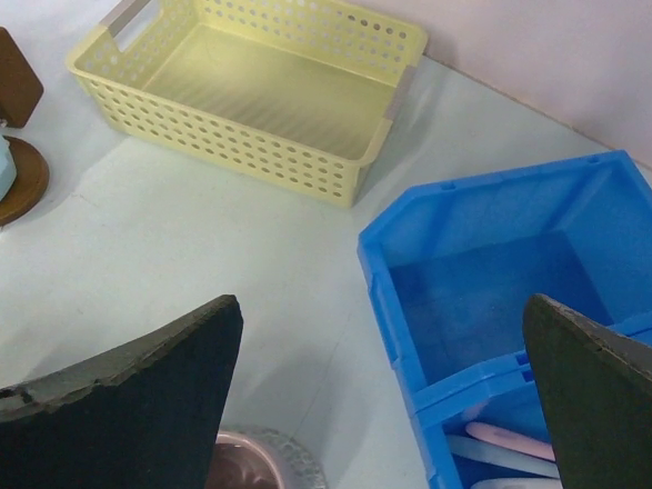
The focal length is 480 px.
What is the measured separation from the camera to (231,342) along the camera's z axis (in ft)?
0.475

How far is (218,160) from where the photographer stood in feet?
1.624

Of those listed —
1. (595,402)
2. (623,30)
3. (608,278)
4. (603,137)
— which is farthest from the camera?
(603,137)

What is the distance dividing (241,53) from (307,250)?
0.914ft

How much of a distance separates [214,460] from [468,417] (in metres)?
0.191

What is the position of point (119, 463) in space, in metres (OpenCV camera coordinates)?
(-0.035, 0.038, 0.086)

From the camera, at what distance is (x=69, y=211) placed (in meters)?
0.474

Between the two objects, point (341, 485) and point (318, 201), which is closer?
point (341, 485)

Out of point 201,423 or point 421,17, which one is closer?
point 201,423

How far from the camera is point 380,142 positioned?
1.375 feet

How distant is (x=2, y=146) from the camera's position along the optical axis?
427 mm

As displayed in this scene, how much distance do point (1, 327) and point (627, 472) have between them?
0.464 metres

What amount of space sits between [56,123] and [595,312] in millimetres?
574

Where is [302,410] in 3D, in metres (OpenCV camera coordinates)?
(-0.018, 0.133, 0.386)

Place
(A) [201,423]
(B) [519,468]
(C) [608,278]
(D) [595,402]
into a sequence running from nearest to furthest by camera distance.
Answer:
(D) [595,402] → (A) [201,423] → (B) [519,468] → (C) [608,278]

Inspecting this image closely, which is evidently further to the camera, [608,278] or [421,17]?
[421,17]

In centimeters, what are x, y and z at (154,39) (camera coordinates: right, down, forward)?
(-18.5, -22.4, 54.6)

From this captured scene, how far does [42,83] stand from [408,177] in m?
0.409

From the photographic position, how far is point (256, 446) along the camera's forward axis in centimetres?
29.0

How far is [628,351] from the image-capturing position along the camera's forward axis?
0.293 ft

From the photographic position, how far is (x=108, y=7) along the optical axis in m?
0.622

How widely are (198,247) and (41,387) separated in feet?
1.246

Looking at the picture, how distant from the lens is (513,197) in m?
0.393
